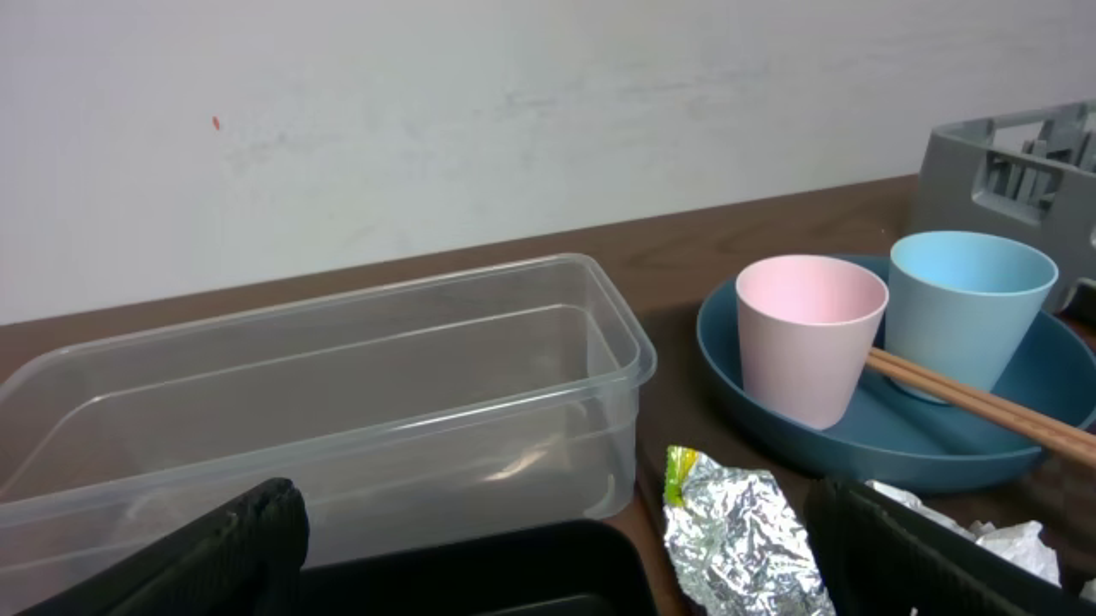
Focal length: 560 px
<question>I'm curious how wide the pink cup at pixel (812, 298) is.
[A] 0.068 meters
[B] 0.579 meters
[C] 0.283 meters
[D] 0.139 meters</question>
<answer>A</answer>
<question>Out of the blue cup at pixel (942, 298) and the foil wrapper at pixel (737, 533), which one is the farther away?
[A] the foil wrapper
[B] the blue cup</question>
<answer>B</answer>
